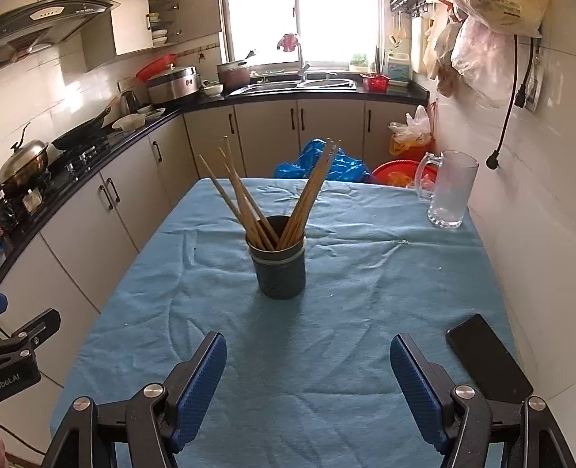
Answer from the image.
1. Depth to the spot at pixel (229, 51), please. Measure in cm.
approx. 174.4 cm
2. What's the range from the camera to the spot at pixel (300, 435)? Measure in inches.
approx. 9.7 in
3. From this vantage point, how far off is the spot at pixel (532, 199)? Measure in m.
approx. 0.413 m
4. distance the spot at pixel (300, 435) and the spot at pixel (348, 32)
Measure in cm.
approx. 214.8 cm
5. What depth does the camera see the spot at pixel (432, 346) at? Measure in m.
approx. 0.312 m
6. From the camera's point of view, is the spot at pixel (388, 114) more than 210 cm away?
nope
